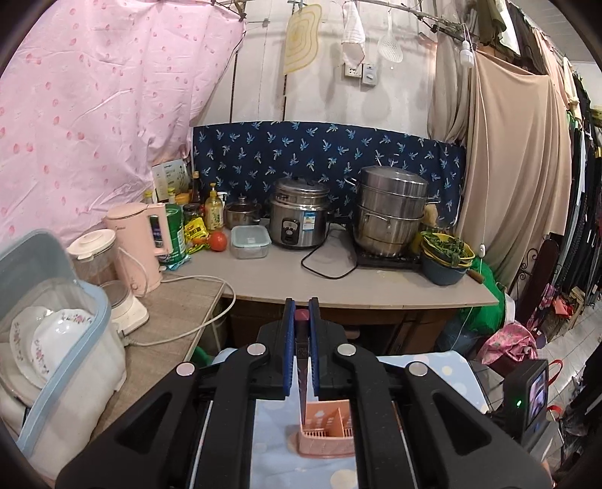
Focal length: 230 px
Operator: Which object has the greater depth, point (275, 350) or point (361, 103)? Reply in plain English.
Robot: Comparing point (361, 103) and point (275, 350), the more distant object is point (361, 103).
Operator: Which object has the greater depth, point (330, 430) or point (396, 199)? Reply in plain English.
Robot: Comparing point (396, 199) and point (330, 430), the more distant object is point (396, 199).
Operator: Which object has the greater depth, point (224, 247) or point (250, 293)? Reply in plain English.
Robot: Comparing point (250, 293) and point (224, 247), the more distant object is point (224, 247).
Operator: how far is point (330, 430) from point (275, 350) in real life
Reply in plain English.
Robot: Straight-line distance, point (275, 350) to point (330, 430): 37.8 centimeters.
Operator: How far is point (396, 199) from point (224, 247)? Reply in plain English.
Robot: distance from point (396, 199) to point (224, 247) is roughly 67.6 centimeters
